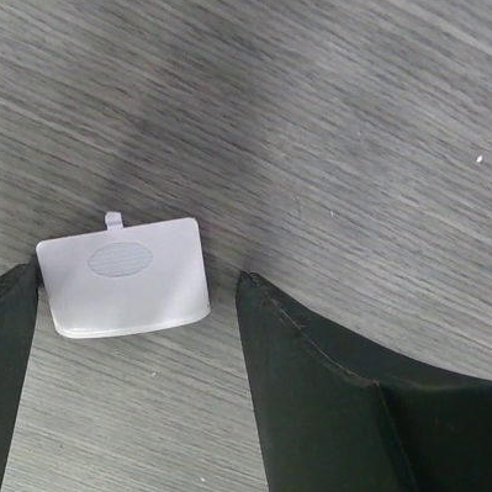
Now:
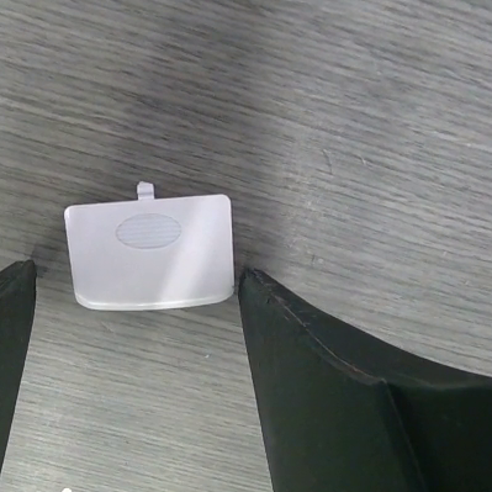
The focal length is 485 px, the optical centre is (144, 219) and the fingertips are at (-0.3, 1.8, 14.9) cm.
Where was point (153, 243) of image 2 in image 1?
[124, 271]
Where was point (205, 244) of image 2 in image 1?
[174, 270]
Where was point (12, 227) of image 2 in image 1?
out of view
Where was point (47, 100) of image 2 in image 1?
[36, 103]
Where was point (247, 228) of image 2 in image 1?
[212, 259]
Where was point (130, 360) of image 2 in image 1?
[77, 368]
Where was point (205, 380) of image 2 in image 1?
[147, 396]
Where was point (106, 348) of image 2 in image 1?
[56, 354]
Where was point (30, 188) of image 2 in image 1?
[4, 186]
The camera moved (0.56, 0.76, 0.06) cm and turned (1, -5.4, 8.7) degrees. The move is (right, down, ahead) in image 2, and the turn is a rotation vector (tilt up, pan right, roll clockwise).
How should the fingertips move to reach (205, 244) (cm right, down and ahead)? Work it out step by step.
In image 1: (174, 270)
Lens distortion: small
With the camera's turn undone = (174, 270) rotated by (-1, 5.4, -8.7) degrees = (228, 270)
Parallax in y = 270 - 244 = 26 px
Pixels from centre = 270 - 219 = 51 px
Depth = (focal length * move down - pixels from centre * move ahead) / parallax = (485 * 0.76 - 51 * 0.06) / 26 = (368.6 - 3.06) / 26 = 365.54 / 26 = 14.1 cm
Right of the camera = (x - centre x) * depth / focal length = (205 - 144) * 14.1 / 485 = 1.8 cm
Down from the camera = (y - centre y) * depth / focal length = (244 - 219) * 14.1 / 485 = 0.7 cm
From the fingertips = (right, down, depth) - fingertips = (1.8, 0.7, 14.1) - (-0.3, 1.8, 14.9) = (2.1, -1.1, -0.8) cm
Between the fingers? maybe
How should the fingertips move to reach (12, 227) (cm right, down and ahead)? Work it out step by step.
In image 1: out of view, so can't triangulate
Depth by eye ~ 14.8 cm
Right of the camera = (x - centre x) * depth / focal length = (12 - 144) * 14.8 / 485 = -4.0 cm
Down from the camera = (y - centre y) * depth / focal length = (227 - 219) * 14.8 / 485 = 0.2 cm
From the fingertips = (right, down, depth) - fingertips = (-4.0, 0.2, 14.8) - (-0.3, 1.8, 14.9) = (-3.7, -1.6, -0.1) cm
Between the fingers? maybe
